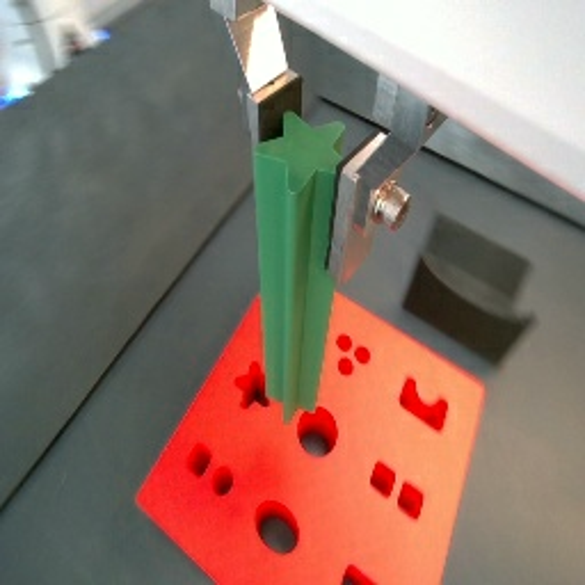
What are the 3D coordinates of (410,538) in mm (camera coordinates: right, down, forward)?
(99, 145, 282)

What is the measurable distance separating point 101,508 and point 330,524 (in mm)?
216

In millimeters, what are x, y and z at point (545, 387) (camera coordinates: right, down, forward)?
(288, 77, 393)

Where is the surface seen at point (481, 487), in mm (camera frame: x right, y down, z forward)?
(191, 141, 346)

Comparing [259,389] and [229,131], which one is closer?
[259,389]

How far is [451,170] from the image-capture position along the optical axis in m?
0.553

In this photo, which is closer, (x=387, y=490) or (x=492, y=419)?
(x=387, y=490)

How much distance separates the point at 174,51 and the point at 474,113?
458 mm

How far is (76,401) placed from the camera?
1.216ft

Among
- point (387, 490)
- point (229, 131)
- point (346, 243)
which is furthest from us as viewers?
point (229, 131)

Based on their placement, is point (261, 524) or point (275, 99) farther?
point (261, 524)

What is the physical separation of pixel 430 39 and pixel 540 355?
443mm

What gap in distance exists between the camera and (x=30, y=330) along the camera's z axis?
33.7 centimetres

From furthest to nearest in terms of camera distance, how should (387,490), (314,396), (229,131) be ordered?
1. (229,131)
2. (387,490)
3. (314,396)

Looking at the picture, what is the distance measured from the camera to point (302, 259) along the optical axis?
0.483 ft

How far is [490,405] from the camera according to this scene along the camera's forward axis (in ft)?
1.258

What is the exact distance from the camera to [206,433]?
0.318 meters

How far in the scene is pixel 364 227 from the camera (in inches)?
4.62

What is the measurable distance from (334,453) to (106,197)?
0.309 metres

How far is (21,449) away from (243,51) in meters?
0.362

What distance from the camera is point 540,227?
50.2 cm

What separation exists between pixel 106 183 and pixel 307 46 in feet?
1.271

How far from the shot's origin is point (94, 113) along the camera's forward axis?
0.377 metres
